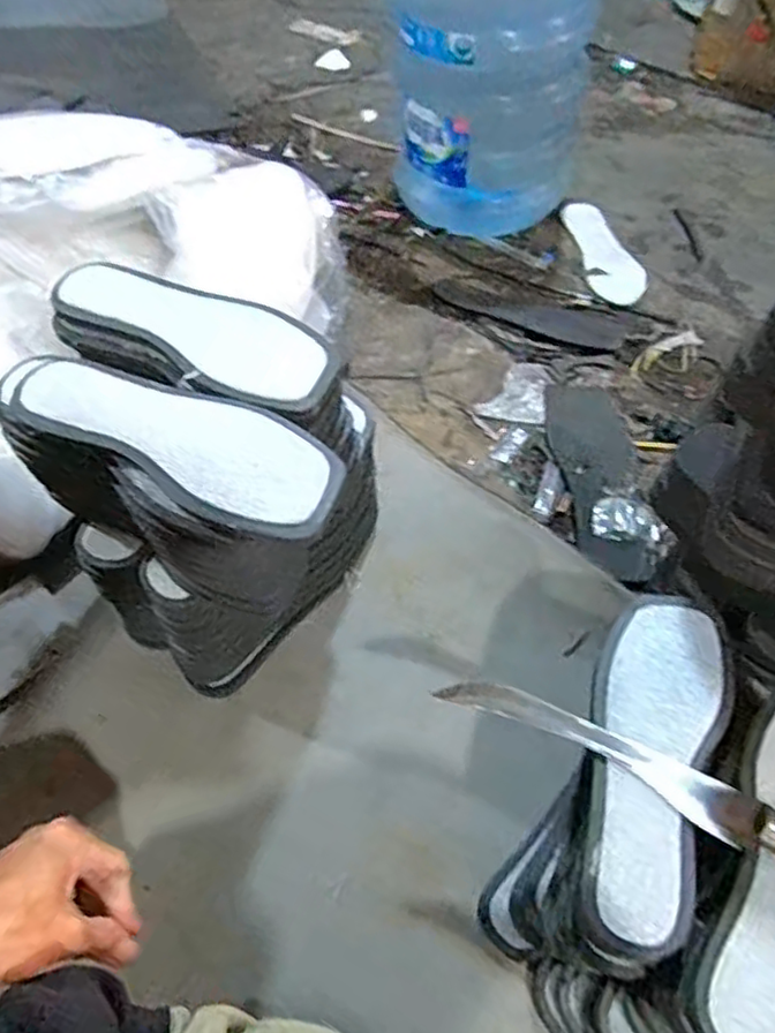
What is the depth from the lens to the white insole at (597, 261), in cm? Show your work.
Opposite edges: (562, 206), (636, 303)
True size parallel to the image plane ≈ 18.0 cm
Size in the image = √((636 - 562)² + (303 - 206)²) = 122 px
Focal length ≈ 730 px
Depth = focal length × true size / size in the image = 730 × 18.0 / 122 = 107.7 cm
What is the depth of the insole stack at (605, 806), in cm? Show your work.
Opposite edges: (693, 606), (518, 960)
True size parallel to the image plane ≈ 29.8 cm
Size in the image = √((693 - 518)² + (960 - 606)²) = 395 px
Depth = focal length × true size / size in the image = 730 × 29.8 / 395 = 55.1 cm
